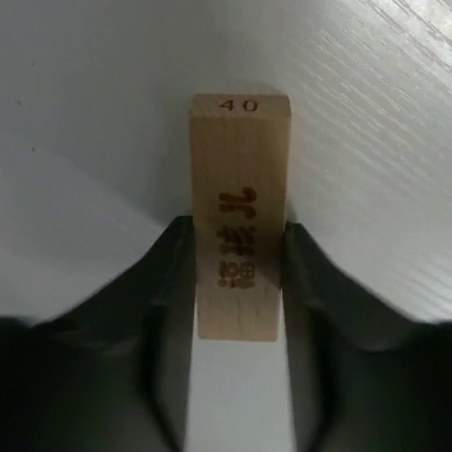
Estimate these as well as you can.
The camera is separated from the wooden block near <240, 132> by 12 centimeters.
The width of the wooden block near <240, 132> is 2 centimeters.
